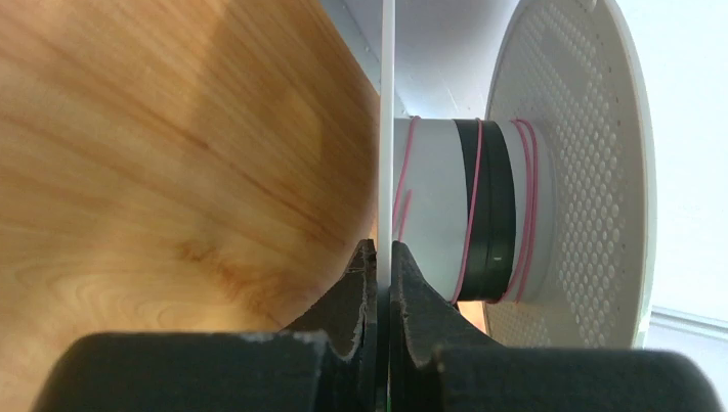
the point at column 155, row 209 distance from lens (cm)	15.4
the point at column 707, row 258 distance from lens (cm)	46.8
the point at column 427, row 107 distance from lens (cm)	33.8
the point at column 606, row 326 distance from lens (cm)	11.5
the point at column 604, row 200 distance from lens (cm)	11.7
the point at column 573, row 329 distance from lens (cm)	13.3
